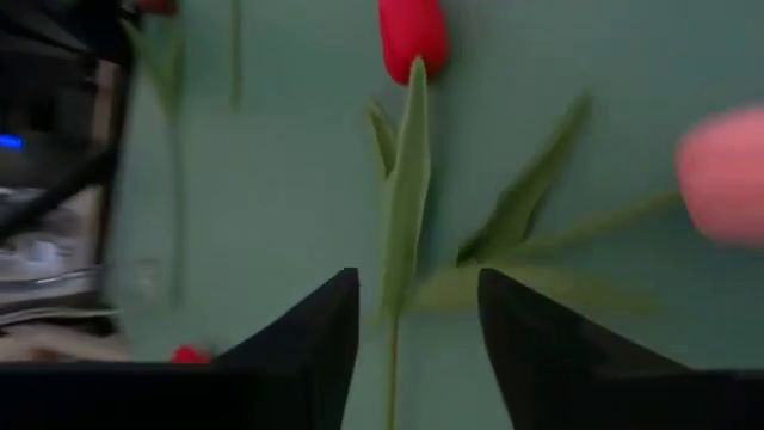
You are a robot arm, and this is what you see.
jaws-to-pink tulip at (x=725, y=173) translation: 79 mm to the right; 31 mm up; 3 mm forward
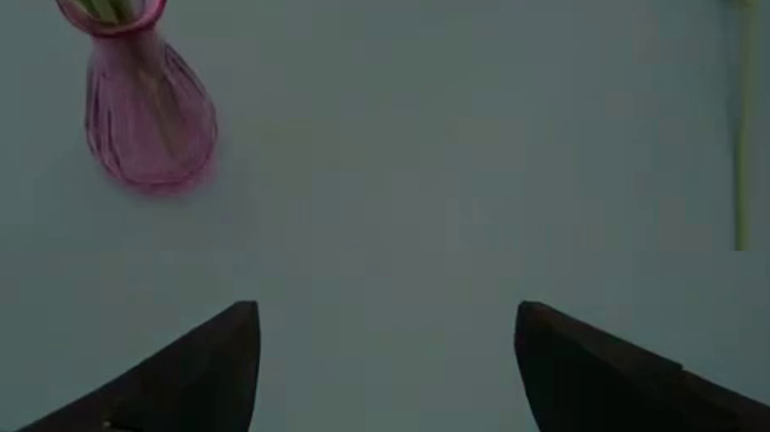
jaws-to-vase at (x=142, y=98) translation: 93 mm to the left; 33 mm up; 131 mm forward
